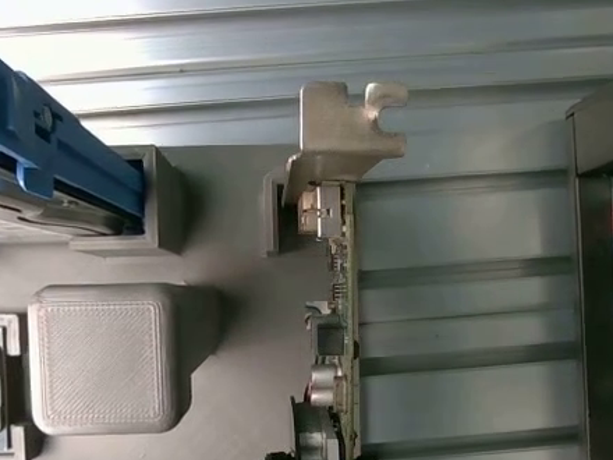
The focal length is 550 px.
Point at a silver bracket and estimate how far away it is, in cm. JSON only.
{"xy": [343, 141], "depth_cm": 12.2}
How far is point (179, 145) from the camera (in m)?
0.239
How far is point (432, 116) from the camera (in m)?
0.245
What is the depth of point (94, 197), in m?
0.159
